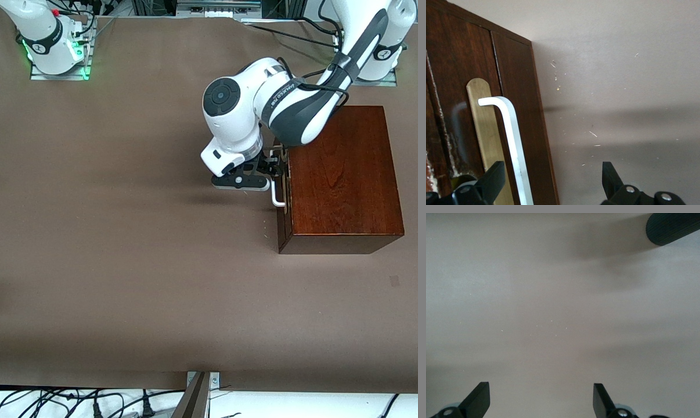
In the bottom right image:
### Sideways distance, fingertips to the black cylinder located at (674, 229)? Answer in a sentence.
It's 27.1 cm right.

### How much further along its pointing direction must the tool tip go to reach the level of the black cylinder located at (674, 229)? Tell me briefly.
23.8 cm from the fingertips.

### To have my jaws aim straight at the black cylinder located at (674, 229), which way in my camera view: up or down? Tell me briefly.
Up, in the image.

